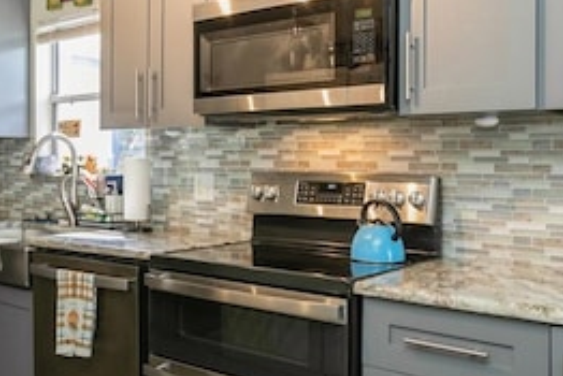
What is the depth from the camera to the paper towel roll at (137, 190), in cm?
322.3
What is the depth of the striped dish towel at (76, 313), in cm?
261.7
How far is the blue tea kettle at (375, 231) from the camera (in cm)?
219.5
